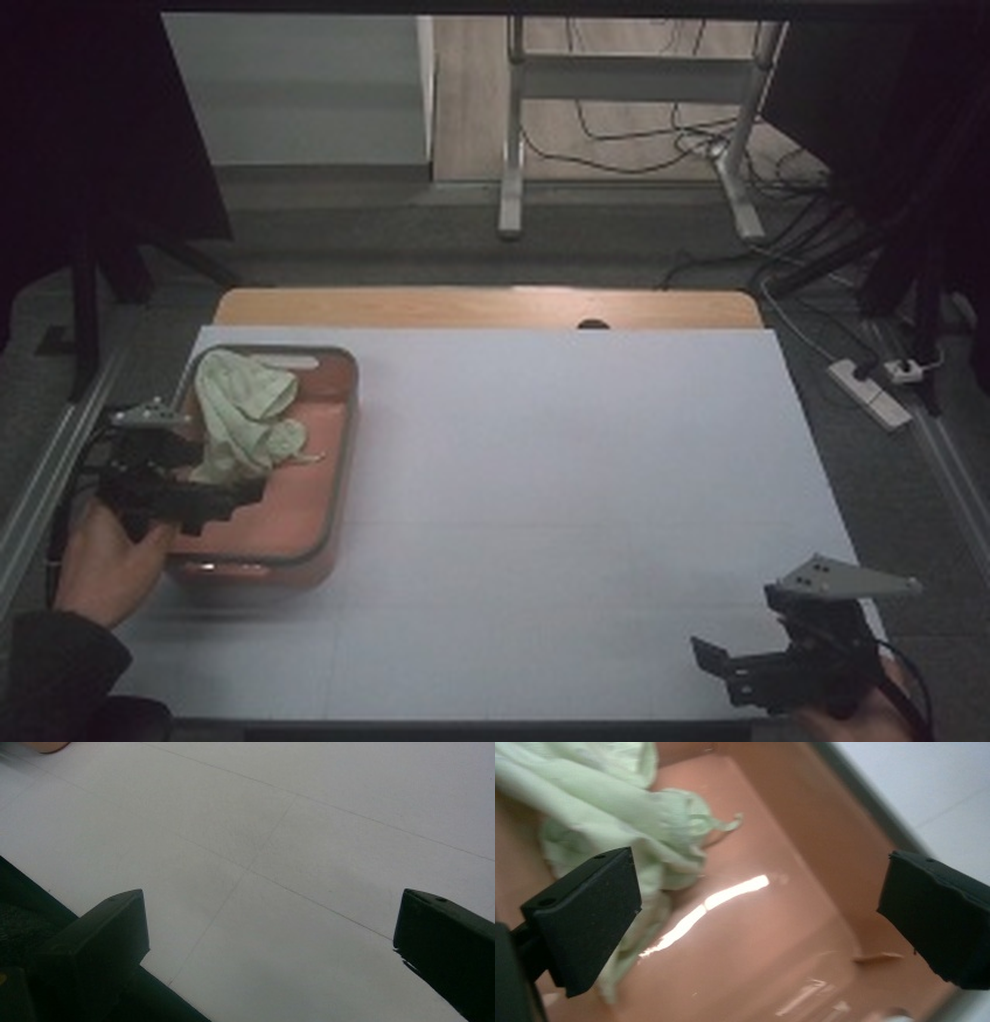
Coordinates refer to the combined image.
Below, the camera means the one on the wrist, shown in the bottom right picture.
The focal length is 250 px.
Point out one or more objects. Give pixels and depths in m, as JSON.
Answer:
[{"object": "cloth", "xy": [618, 806], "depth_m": 0.132}]

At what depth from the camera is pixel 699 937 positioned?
0.583 feet

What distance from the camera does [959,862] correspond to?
25.4 cm

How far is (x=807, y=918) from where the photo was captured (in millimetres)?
199

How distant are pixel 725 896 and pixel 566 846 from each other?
10.5 cm

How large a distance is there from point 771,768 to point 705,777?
0.207 ft

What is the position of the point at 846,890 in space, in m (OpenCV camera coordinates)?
(0.078, 0.006, 0.191)

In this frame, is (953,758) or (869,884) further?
(953,758)

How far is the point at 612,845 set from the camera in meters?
0.12

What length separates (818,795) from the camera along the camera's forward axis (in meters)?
0.18

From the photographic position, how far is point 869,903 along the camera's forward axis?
177 mm

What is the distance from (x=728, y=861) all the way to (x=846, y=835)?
0.09 metres

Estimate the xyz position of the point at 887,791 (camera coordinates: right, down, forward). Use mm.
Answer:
(160, -100, 277)

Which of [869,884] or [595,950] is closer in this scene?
[595,950]

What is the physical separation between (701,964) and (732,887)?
6.1cm

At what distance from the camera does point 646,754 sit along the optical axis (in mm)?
188

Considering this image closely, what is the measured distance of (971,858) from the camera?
0.850ft

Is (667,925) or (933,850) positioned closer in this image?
(667,925)
